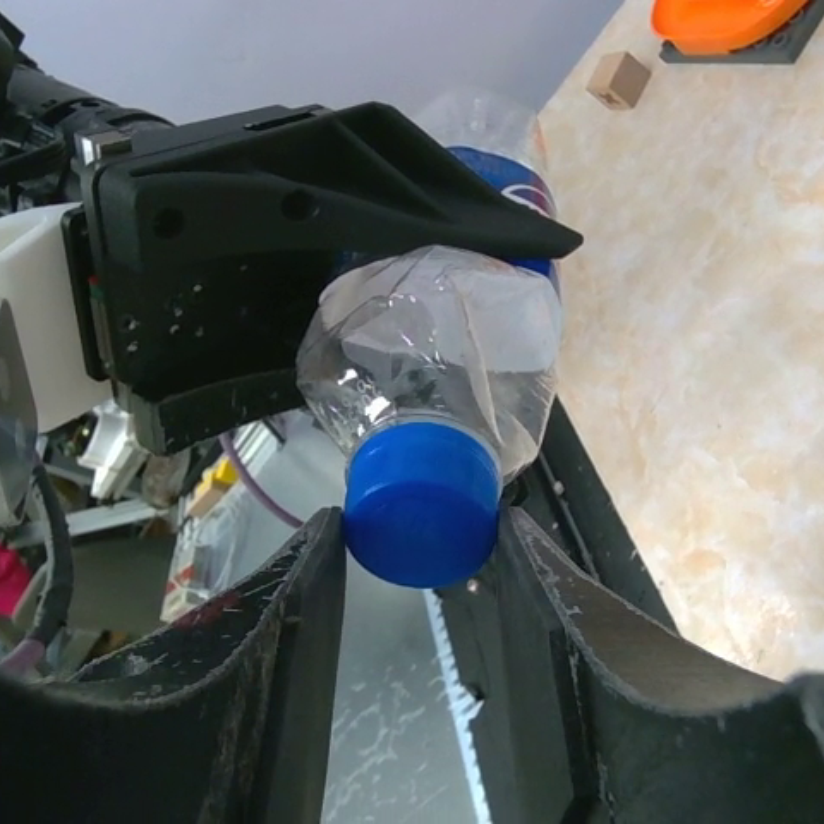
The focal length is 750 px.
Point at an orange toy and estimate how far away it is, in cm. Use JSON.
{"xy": [721, 35], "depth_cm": 48.0}
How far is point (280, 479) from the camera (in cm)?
85.3
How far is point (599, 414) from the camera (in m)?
0.48
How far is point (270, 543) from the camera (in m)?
0.81
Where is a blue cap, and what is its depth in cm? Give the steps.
Pixel: (423, 490)
Endpoints: (413, 585), (431, 423)
Apparent span = sqrt((431 - 413)**2 + (585 - 423)**2) = 163 px
True span ~ 3.1 cm
Distance from the camera = focal length * true span / apparent span = 750 * 3.1 / 163 = 14.3 cm
